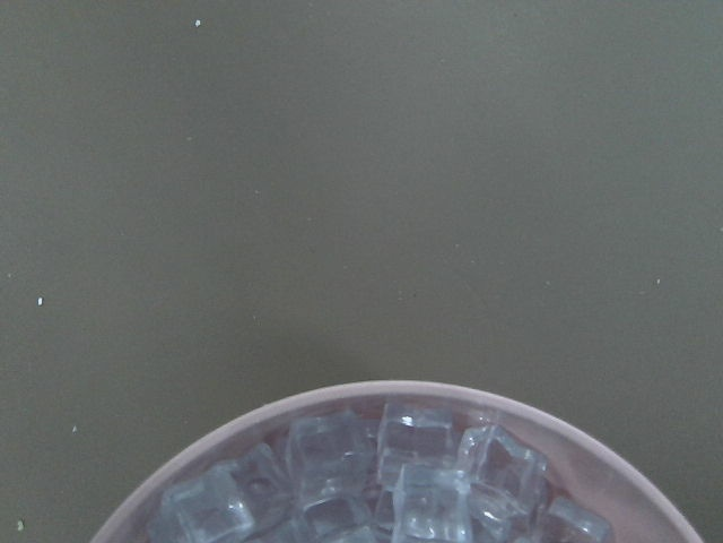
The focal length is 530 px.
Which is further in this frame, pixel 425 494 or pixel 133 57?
pixel 133 57

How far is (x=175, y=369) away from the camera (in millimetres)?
238

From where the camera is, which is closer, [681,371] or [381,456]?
[381,456]

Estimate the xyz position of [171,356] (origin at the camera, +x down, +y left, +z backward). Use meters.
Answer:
(0.037, 0.087, -0.239)

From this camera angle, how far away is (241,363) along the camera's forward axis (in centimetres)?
23.9

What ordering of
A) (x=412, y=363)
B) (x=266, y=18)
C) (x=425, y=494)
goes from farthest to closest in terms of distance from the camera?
(x=266, y=18), (x=412, y=363), (x=425, y=494)

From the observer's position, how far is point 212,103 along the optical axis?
0.838 ft

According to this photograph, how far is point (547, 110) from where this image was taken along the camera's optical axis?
0.844ft

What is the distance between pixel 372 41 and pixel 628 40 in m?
0.129

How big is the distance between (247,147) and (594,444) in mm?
209

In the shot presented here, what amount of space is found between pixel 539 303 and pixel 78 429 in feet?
0.711

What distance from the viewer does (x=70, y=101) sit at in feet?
0.835

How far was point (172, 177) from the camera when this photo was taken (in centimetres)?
25.0

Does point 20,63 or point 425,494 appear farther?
point 20,63

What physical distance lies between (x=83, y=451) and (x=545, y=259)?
0.227 m

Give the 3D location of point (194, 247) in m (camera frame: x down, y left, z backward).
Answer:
(-0.013, 0.078, -0.246)

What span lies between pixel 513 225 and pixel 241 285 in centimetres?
13.1

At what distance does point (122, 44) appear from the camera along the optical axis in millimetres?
259

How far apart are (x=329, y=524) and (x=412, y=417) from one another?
0.043 meters

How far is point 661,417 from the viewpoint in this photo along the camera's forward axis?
23.8cm

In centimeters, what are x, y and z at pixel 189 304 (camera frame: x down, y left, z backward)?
(1.4, 8.0, -24.2)

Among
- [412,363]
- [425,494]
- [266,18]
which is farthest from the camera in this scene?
[266,18]

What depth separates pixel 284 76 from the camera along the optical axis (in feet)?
0.846
